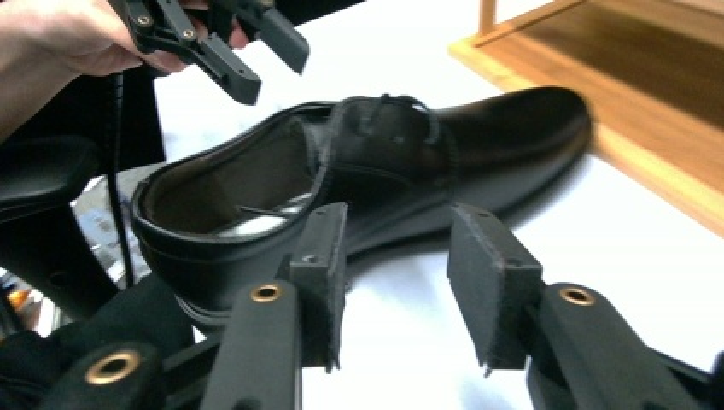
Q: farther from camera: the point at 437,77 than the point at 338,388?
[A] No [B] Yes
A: [B]
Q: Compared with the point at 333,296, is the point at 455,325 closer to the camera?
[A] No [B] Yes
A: [A]
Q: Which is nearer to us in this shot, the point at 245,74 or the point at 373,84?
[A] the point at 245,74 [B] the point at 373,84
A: [A]
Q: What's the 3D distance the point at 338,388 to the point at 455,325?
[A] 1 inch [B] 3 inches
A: [B]
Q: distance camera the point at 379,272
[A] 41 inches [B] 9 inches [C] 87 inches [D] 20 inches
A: [B]
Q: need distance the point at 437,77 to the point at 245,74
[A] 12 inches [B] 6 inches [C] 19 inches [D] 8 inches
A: [D]
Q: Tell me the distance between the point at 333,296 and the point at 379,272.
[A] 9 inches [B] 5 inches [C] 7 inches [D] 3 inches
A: [C]
